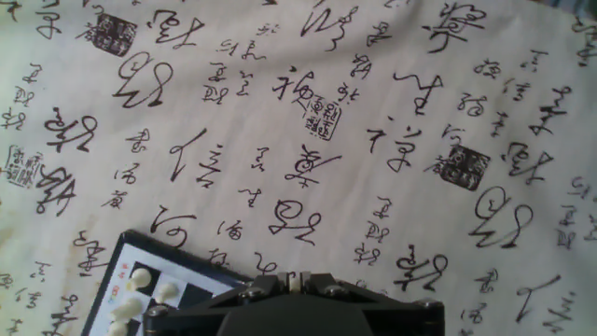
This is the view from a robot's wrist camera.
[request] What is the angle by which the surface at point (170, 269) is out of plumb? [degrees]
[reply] Roughly 86 degrees
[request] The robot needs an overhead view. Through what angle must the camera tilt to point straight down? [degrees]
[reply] Roughly 5 degrees
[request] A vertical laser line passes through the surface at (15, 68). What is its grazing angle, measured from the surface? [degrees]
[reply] Roughly 90 degrees
